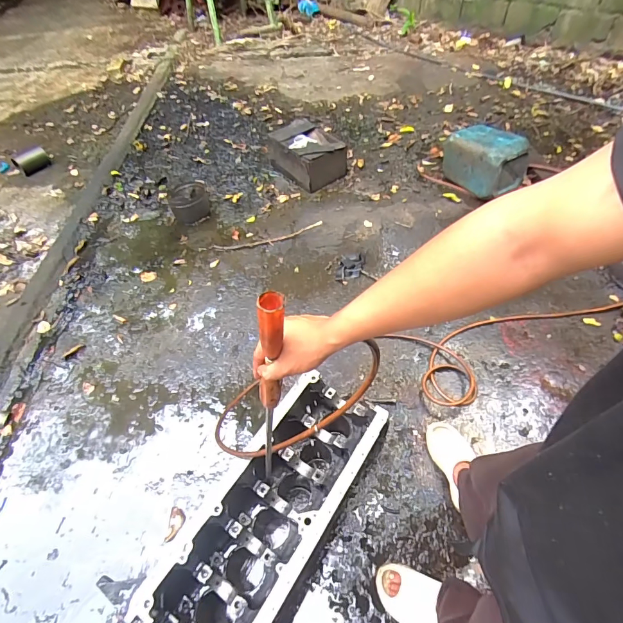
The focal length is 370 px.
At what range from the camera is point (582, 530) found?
279 millimetres

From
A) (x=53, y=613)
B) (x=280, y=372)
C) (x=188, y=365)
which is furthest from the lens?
(x=188, y=365)

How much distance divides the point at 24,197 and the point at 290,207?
1.641 m

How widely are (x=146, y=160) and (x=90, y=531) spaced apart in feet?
7.072

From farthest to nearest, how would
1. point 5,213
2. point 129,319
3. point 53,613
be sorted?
point 5,213
point 129,319
point 53,613

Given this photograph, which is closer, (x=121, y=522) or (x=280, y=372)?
(x=280, y=372)

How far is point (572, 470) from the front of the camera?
0.956ft

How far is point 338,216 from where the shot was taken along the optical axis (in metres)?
2.035

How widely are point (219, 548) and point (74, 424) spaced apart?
30.21 inches

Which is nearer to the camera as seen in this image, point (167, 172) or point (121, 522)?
point (121, 522)

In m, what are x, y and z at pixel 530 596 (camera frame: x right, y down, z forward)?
(0.200, 0.261, 0.342)

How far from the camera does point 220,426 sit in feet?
4.341

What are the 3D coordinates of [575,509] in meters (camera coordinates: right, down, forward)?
(0.203, 0.152, 0.286)

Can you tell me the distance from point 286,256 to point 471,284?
156.2 cm

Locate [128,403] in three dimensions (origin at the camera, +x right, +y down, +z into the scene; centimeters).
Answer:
(-68.4, 34.3, 139.8)

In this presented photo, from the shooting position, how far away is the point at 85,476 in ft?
4.056

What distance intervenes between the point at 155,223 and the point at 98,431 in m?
1.178

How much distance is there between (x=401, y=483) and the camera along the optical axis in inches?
46.98

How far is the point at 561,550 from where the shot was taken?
30.1 centimetres

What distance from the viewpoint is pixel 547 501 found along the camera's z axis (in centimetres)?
31.8

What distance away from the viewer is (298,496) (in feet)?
3.863

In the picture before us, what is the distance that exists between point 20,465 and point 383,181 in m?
2.159

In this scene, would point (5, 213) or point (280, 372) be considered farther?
point (5, 213)
